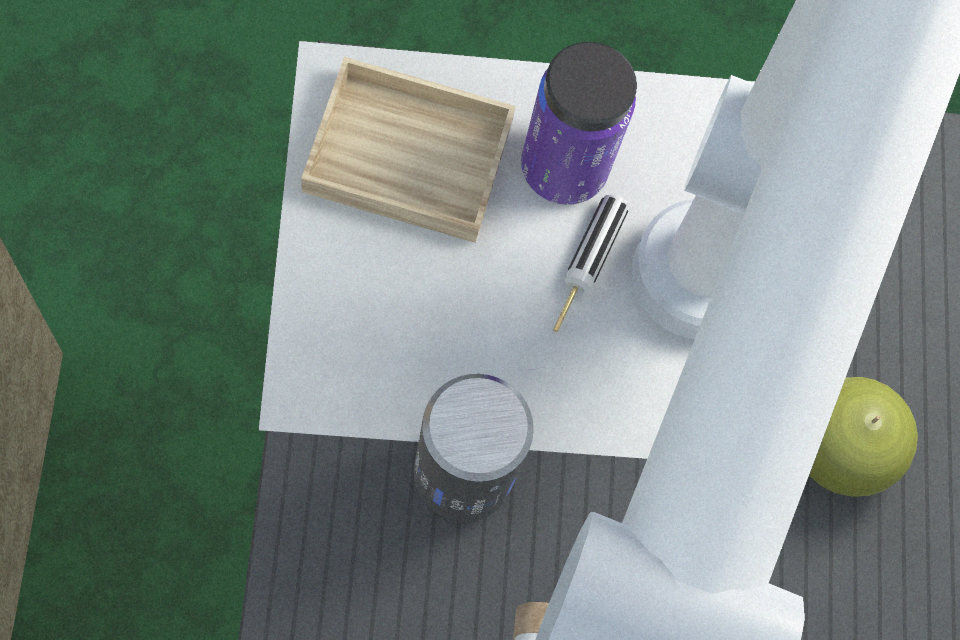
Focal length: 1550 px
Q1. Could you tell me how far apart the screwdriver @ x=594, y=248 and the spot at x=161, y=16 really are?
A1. 120.9 cm

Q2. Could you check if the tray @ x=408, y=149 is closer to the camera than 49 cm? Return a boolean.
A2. false

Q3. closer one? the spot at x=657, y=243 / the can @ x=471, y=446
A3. the can @ x=471, y=446

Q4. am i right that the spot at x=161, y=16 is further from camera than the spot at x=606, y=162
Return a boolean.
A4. true

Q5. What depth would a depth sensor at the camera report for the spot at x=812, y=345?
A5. 53.2 cm

